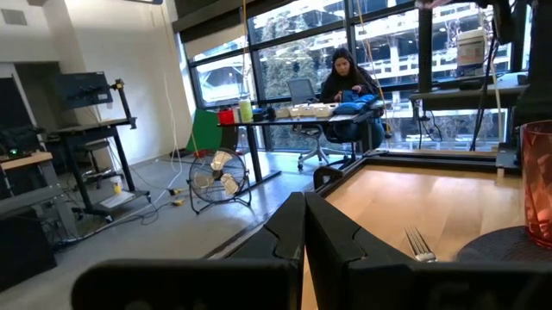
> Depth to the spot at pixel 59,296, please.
It's roughly 170 centimeters from the lens.
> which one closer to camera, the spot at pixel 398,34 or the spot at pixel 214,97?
That would be the spot at pixel 398,34.
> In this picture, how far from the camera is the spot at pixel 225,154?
That's 276 centimeters.
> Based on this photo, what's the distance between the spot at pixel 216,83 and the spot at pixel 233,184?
approx 276 centimeters
